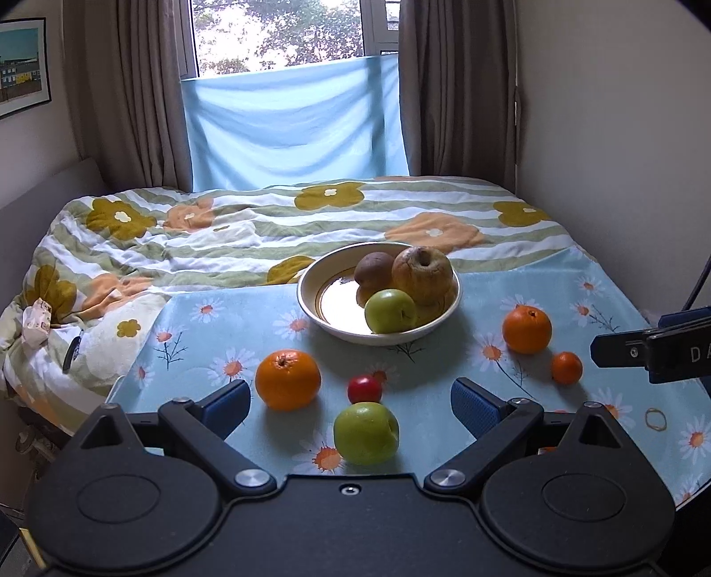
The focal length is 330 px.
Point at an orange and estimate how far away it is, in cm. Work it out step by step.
Pixel: (288, 378)
Edges: (278, 350), (296, 409)
Size in the image = √((296 − 278)² + (409 − 350)²) = 62 px
Real size ≈ 5.6 cm
Depth = focal length × real size ÷ size in the image = 330 × 5.6 ÷ 62 = 29.8 cm
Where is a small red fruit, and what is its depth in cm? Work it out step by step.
Pixel: (365, 389)
Edges: (347, 389), (382, 388)
Size in the image = √((382 − 347)² + (389 − 388)²) = 35 px
Real size ≈ 3.2 cm
Depth = focal length × real size ÷ size in the image = 330 × 3.2 ÷ 35 = 30.2 cm
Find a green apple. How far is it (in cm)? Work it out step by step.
Pixel: (390, 311)
Edges: (365, 318), (415, 305)
Size in the image = √((415 − 365)² + (318 − 305)²) = 52 px
Real size ≈ 5.5 cm
Depth = focal length × real size ÷ size in the image = 330 × 5.5 ÷ 52 = 34.9 cm
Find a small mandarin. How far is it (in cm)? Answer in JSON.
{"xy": [567, 367], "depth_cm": 28.2}
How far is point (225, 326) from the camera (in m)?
0.413
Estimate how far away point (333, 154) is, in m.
1.569
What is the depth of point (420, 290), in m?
0.368
